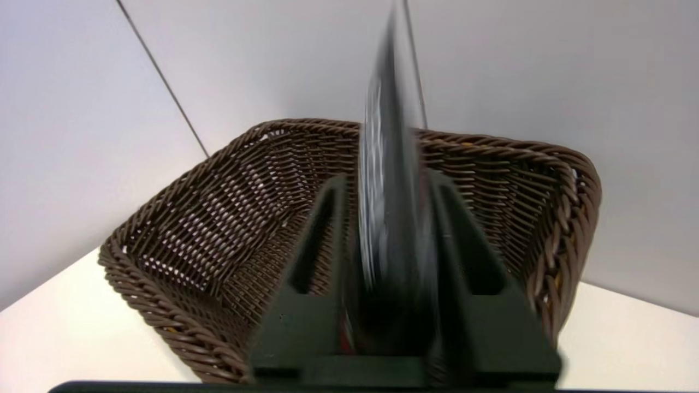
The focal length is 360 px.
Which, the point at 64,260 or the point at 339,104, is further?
the point at 64,260

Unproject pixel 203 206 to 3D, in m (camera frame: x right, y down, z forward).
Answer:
(-0.134, 0.007, 0.320)

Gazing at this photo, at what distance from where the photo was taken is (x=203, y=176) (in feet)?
1.048

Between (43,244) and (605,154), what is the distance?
588 millimetres

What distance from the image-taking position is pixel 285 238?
13.99 inches

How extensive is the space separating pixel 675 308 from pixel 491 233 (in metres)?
0.116

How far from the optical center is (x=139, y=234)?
278 millimetres

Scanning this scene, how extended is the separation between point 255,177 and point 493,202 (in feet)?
0.746

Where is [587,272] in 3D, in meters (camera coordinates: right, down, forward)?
(0.163, 0.051, 0.244)

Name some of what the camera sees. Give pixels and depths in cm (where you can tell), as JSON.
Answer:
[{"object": "brown basket", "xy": [218, 218], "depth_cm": 32.8}, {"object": "tube", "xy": [391, 158]}]

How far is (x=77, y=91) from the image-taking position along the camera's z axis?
422 mm

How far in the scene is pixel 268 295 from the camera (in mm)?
300

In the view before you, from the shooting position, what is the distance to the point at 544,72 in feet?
0.615

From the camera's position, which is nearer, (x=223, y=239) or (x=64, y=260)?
(x=223, y=239)

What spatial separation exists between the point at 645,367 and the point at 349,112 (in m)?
0.258

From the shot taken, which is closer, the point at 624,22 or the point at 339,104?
the point at 624,22

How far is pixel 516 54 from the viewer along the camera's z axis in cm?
19.1

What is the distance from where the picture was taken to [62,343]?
0.336m
